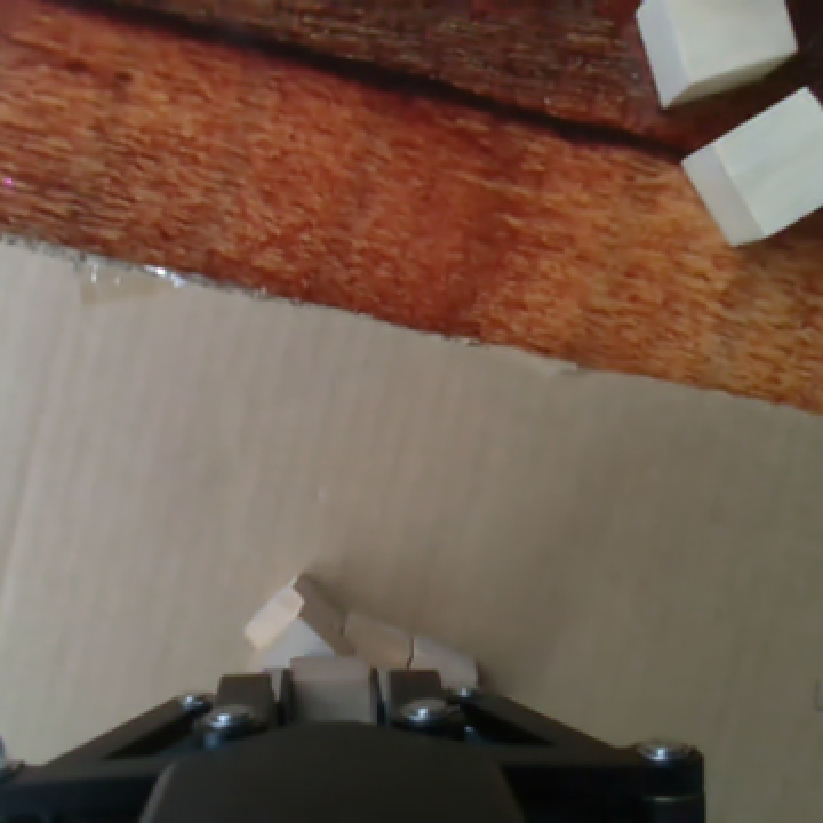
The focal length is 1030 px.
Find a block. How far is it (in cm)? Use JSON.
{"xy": [776, 170], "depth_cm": 28.1}
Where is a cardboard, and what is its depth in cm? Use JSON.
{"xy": [74, 456], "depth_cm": 31.5}
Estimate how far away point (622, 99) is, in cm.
31.1
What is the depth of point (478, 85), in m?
0.312
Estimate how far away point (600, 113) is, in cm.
31.1
